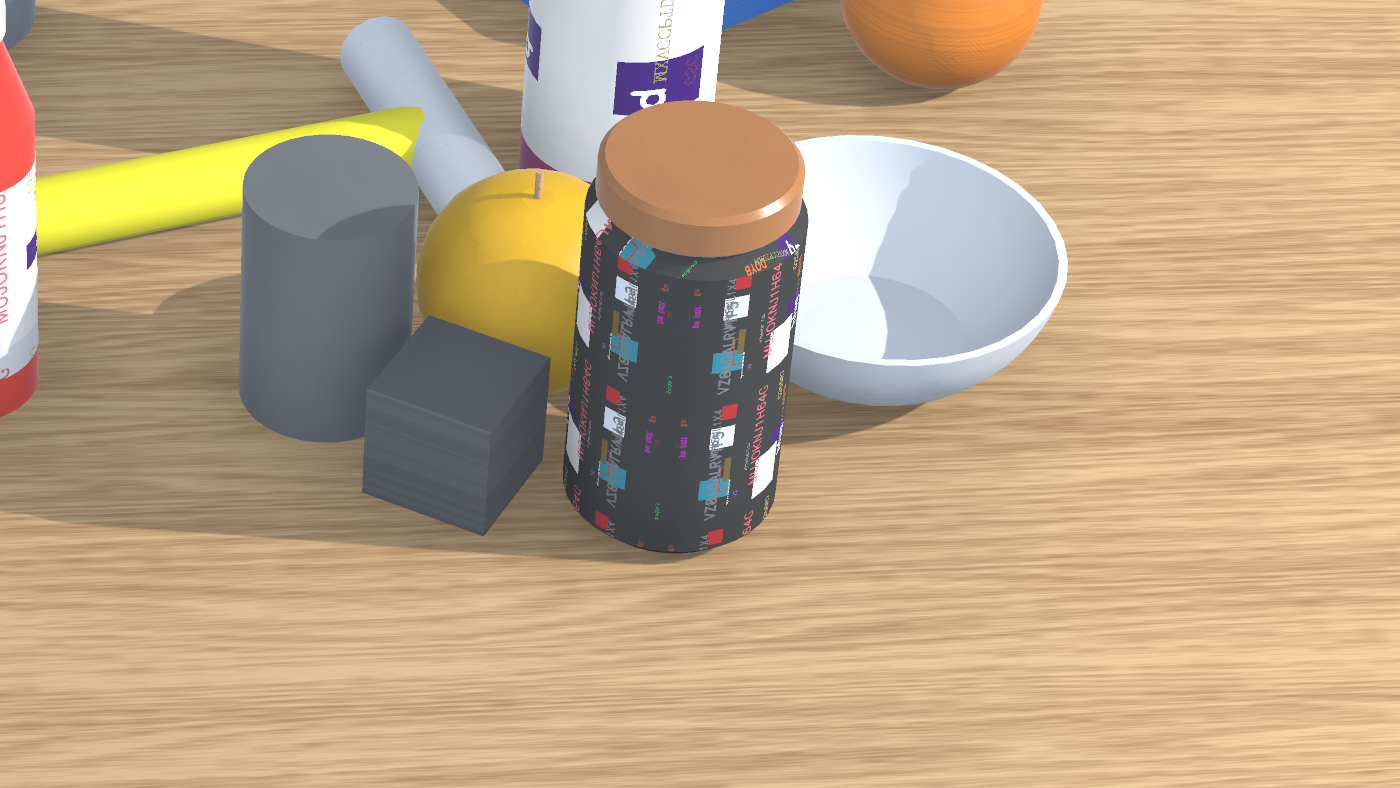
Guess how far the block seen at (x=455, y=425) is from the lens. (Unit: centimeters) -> It's roughly 137 cm from the lens.
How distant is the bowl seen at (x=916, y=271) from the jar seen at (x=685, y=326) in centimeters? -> The distance is about 19 cm.
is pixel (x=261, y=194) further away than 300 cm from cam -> no
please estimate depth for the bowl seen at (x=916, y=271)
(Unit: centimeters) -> Roughly 150 cm.
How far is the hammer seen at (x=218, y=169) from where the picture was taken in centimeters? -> The camera is 148 cm from the hammer seen at (x=218, y=169).
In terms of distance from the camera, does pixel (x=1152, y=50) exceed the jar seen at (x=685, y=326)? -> yes
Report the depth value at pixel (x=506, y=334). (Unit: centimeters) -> About 140 cm from the camera.
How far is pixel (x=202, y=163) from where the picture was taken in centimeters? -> That's 148 cm.
